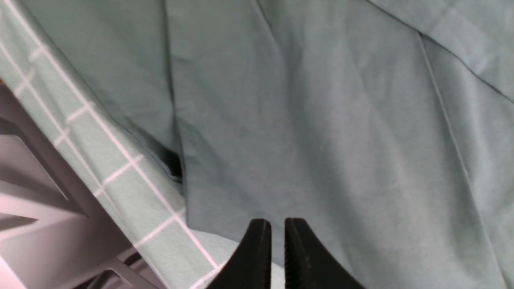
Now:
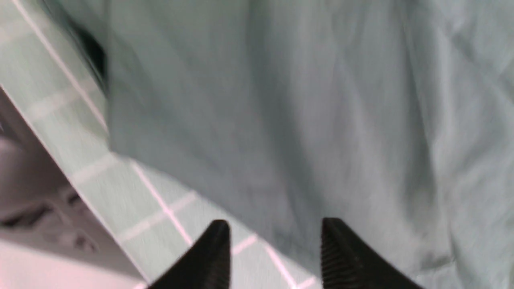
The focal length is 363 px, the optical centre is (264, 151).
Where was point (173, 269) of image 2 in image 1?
on the gripper
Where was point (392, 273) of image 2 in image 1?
on the gripper
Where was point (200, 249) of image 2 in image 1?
on the gripper
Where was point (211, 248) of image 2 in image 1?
on the gripper
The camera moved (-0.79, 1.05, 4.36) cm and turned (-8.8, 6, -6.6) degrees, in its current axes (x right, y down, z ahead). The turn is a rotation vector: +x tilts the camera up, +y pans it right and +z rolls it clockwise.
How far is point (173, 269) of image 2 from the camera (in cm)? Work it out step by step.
Match in image 1: it moves with the camera, so can't triangulate
Depth by eye ≈ 8.4 cm
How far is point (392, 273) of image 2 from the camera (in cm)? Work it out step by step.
Match in image 1: it moves with the camera, so can't triangulate
Depth by eye ≈ 8.2 cm
